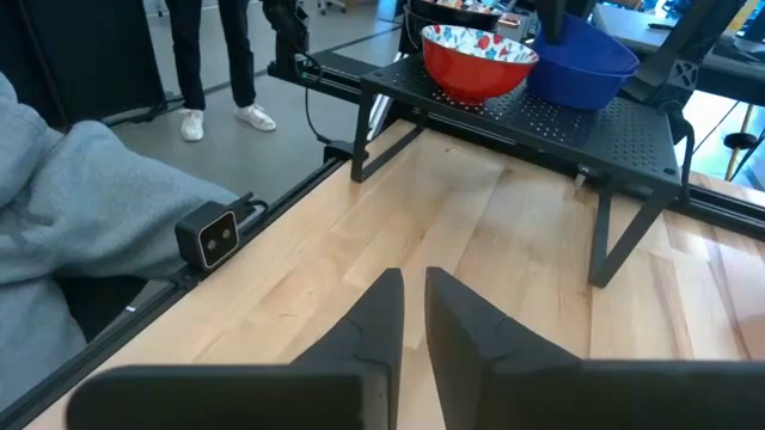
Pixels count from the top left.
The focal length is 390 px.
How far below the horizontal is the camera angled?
around 38°
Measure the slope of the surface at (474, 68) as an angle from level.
around 68°
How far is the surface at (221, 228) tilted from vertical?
around 7°
